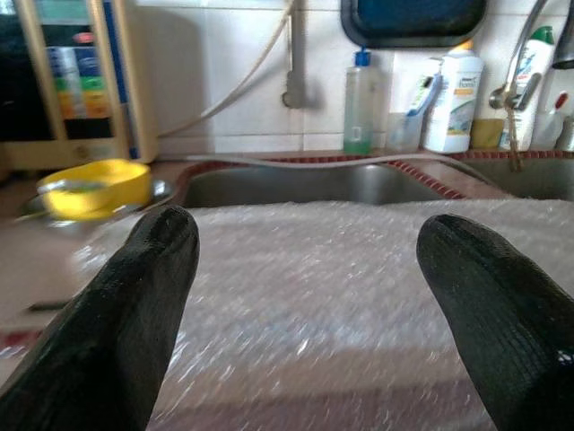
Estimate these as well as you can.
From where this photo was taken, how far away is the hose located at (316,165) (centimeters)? 70.1 cm
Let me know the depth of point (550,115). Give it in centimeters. 76.1 cm
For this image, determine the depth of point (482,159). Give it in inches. 30.1 in
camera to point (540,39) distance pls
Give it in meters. 0.716 m
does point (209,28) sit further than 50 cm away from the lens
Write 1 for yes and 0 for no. 1
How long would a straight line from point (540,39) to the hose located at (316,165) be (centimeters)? 51.6 cm
